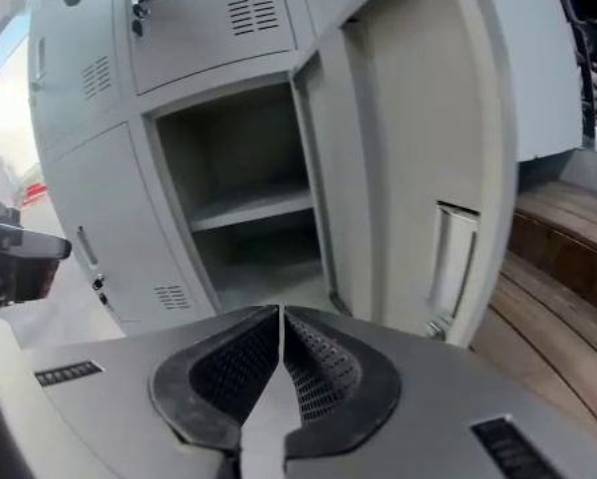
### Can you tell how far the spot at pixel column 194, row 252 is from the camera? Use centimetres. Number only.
36.2

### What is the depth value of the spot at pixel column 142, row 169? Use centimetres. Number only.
26.2

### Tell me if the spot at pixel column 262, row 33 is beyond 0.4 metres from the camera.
no

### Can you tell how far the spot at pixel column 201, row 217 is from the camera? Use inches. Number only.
14.6

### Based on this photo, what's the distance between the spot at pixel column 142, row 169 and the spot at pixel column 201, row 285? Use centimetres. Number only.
24.1

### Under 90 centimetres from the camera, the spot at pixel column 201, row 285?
yes

